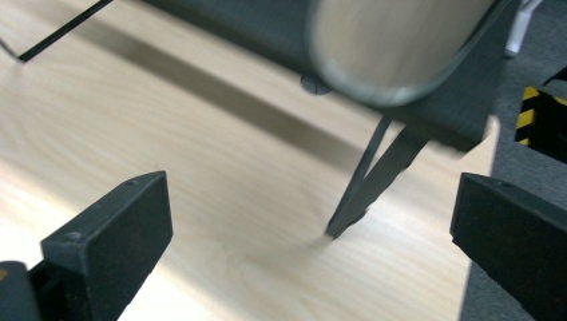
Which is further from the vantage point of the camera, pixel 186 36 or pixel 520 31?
pixel 520 31

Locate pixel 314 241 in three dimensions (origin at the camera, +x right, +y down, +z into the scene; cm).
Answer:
(3.8, 9.7, 34.9)

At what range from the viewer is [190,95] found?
43.1 centimetres

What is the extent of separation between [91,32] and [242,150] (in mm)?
331

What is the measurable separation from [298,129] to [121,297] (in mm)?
360

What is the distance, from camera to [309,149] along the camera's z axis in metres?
0.399

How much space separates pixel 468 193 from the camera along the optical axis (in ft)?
0.281

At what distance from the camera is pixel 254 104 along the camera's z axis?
16.94 inches

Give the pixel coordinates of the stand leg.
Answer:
(364, 181)

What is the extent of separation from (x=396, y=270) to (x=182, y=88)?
38.3 centimetres

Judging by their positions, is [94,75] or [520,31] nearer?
[94,75]

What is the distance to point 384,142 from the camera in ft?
1.315

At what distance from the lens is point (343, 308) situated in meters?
0.321

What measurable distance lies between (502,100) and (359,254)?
4.289 ft

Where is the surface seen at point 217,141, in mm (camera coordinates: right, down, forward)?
(-90, -26, 398)

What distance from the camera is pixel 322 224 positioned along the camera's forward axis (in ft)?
1.176

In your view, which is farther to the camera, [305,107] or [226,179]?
[305,107]

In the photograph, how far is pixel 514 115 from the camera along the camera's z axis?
1227 mm
